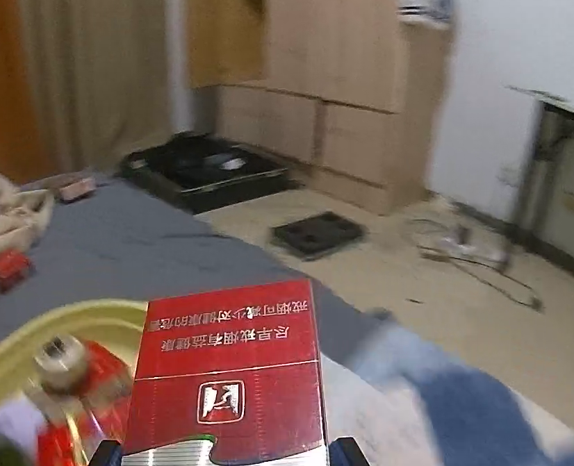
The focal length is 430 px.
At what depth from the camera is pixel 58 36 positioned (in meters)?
1.590

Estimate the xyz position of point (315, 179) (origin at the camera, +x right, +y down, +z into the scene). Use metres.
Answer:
(0.132, -0.244, 1.958)

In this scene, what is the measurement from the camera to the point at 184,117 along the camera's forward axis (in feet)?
7.406

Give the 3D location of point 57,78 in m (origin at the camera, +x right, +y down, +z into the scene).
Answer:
(-0.966, -0.752, 1.667)

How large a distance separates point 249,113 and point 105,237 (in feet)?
5.501

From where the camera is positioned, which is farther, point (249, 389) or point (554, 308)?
point (554, 308)

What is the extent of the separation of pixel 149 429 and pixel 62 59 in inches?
78.49

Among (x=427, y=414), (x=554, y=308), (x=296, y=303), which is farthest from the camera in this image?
(x=554, y=308)

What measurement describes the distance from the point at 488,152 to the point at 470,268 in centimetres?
59.9

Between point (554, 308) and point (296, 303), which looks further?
point (554, 308)

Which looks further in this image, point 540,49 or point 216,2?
point 216,2

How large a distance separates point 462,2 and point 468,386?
1818mm

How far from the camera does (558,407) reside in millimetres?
904

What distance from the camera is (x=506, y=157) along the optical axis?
168.7 cm

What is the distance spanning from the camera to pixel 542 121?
3.996 feet

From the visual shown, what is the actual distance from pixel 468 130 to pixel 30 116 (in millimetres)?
1891

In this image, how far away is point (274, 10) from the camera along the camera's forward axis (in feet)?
5.883

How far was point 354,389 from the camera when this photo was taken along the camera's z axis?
31.8 centimetres

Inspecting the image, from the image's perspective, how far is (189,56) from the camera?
196.4cm

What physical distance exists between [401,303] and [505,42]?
3.976ft

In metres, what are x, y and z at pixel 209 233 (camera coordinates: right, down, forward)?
(-0.096, 0.000, 0.542)

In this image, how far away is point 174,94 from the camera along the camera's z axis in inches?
84.70

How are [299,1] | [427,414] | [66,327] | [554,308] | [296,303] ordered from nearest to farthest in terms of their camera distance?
[296,303], [427,414], [66,327], [554,308], [299,1]
